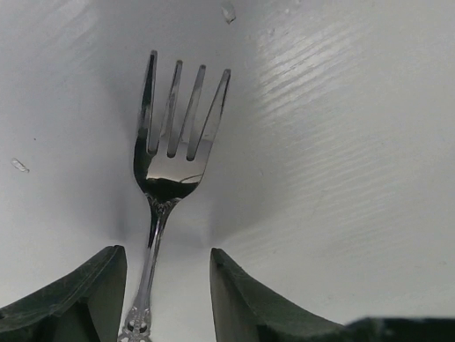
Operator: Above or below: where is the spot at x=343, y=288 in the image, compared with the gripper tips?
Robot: below
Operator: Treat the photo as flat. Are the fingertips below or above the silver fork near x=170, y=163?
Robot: below
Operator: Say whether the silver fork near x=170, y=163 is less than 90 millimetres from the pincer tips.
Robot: yes
